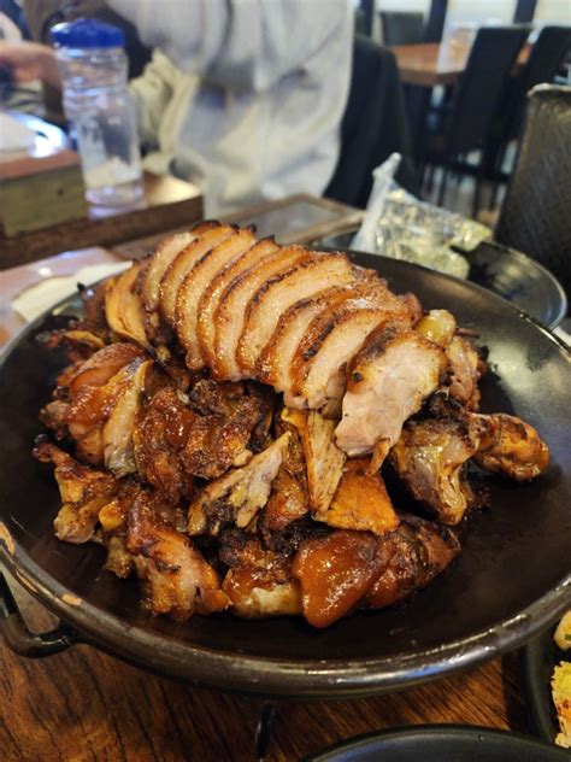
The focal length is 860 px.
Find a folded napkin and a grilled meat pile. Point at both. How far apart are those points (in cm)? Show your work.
Folded napkin: at (60, 288), depth ≈ 67.5 cm
Grilled meat pile: at (269, 432), depth ≈ 45.4 cm
Difference in the image plane ≈ 19.6 cm
Depth difference = 67.5 - 45.4 = 22.1 cm
Distance = √(difference in the image plane² + depth difference²) = √(19.6² + 22.1²) = 29.5 cm
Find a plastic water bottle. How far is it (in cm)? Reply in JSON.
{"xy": [100, 110], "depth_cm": 89.9}
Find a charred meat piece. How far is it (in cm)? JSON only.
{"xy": [387, 388], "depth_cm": 43.0}
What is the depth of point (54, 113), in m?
1.140
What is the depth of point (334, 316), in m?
0.443
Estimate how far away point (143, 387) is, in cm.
46.6
